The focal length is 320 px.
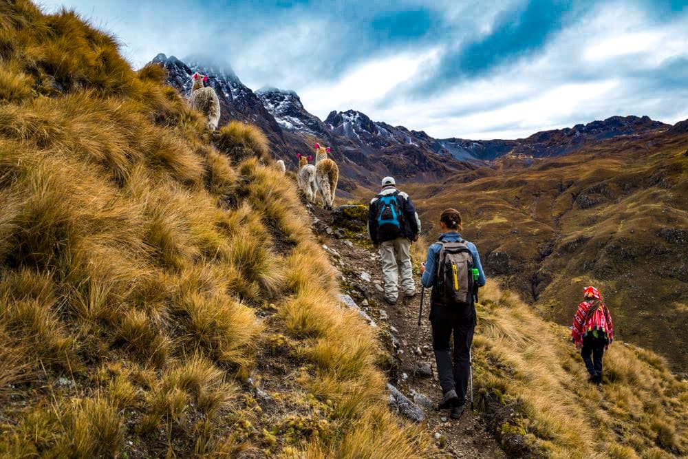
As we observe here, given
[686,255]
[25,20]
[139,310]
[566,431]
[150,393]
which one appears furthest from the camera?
[686,255]

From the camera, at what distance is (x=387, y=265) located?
712cm

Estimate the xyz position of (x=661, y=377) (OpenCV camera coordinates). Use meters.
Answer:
(10.43, 4.86, 10.46)

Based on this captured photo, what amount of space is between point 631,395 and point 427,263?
25.1 feet

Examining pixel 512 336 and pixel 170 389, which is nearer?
pixel 170 389

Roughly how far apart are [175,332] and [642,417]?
10.2 m

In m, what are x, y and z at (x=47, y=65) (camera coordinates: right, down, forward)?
(-5.03, -2.79, 5.41)

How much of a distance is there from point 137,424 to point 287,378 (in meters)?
1.36

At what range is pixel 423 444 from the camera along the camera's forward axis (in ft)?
10.3

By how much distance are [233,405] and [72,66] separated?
662cm

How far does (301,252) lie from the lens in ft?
19.6

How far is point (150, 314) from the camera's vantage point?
2709 millimetres

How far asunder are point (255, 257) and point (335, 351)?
1.86 metres

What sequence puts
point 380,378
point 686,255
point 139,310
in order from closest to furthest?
point 139,310
point 380,378
point 686,255

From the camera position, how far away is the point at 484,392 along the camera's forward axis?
4895 millimetres

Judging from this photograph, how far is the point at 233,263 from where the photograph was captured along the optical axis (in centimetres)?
428

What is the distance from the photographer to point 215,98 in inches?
369

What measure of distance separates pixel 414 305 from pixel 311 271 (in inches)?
118

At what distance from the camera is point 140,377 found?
2215mm

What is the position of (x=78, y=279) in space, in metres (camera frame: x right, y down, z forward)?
(-2.09, 0.39, 2.51)

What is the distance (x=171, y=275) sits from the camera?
10.9 feet

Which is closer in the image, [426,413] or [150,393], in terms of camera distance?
[150,393]
